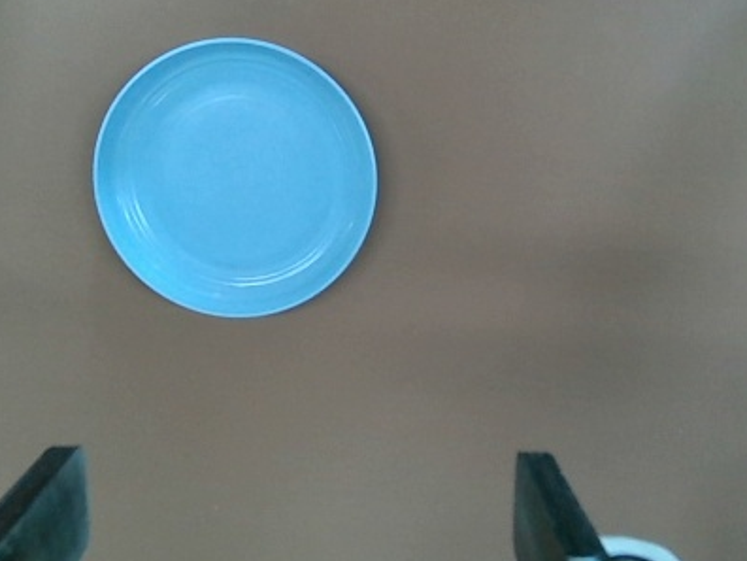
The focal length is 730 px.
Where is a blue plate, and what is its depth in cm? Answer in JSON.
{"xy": [234, 178], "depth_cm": 53.5}
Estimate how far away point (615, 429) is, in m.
0.580
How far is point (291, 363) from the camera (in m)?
0.566
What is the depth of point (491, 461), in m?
0.584
